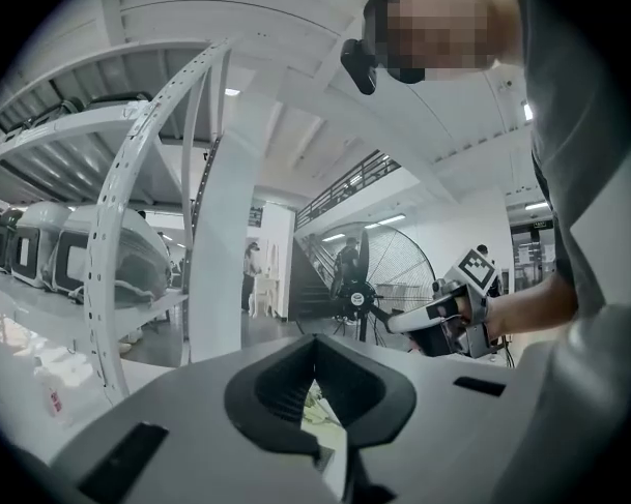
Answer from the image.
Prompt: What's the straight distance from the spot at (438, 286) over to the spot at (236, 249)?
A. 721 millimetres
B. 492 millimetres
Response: A

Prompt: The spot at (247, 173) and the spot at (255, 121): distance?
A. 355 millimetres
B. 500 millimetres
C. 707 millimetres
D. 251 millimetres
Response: A

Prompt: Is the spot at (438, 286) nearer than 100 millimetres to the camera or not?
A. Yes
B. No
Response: B

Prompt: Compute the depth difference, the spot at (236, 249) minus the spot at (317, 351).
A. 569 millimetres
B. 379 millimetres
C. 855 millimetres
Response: A

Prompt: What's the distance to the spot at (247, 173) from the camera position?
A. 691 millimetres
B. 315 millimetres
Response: A

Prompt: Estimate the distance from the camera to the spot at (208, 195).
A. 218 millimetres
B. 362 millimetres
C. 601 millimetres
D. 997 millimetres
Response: C

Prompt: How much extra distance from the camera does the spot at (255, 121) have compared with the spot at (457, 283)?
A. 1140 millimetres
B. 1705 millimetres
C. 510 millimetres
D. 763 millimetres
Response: C

